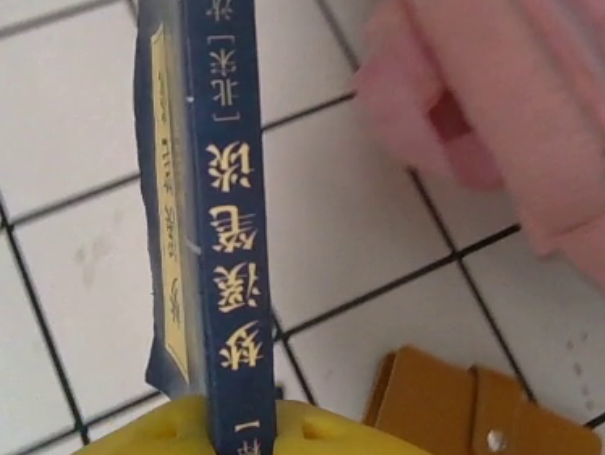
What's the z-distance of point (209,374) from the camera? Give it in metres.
Depth: 0.073 m.
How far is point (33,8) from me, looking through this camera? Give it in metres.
0.319 m.
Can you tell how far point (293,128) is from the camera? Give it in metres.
Somewhere near 0.334 m.
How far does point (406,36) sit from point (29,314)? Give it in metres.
Estimated: 0.215 m.
